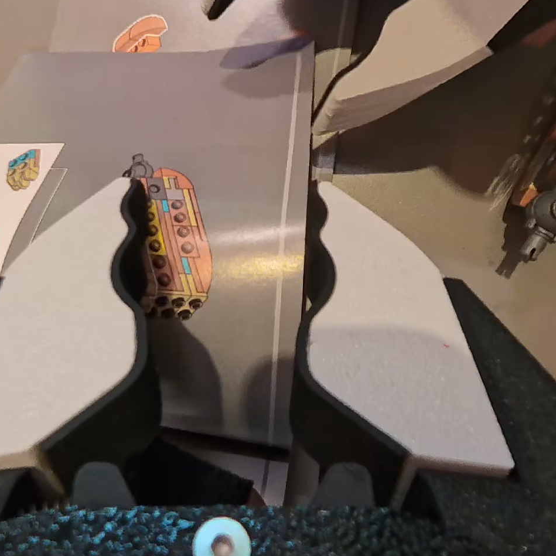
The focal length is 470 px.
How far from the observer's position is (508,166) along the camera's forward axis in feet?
0.580

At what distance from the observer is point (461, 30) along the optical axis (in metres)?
0.116

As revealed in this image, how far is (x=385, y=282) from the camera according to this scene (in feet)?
0.306

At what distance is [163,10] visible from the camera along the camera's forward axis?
0.598 ft

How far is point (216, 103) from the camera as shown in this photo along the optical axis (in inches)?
6.40

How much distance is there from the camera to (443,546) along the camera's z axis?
0.180 feet
